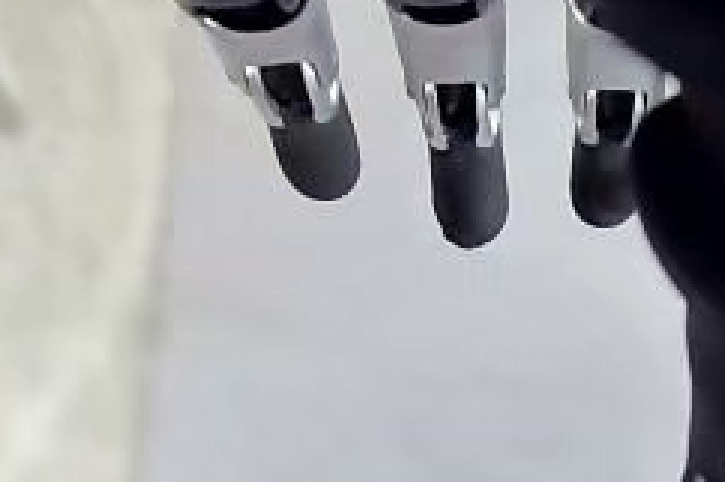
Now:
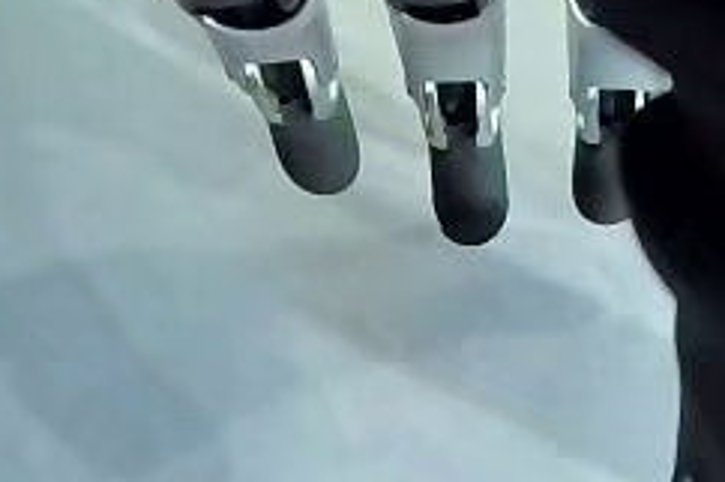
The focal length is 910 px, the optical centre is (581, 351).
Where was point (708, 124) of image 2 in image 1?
on the gripper
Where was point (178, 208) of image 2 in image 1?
out of view
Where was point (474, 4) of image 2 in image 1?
on the gripper
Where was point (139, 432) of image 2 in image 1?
out of view
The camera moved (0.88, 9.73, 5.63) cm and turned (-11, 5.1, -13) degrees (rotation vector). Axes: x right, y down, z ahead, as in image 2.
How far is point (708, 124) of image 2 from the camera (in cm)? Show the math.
In image 1: it moves with the camera, so can't triangulate
Estimated depth ≈ 6.5 cm
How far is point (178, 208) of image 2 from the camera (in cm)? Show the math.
In image 1: out of view, so can't triangulate
Estimated depth ≈ 19.3 cm
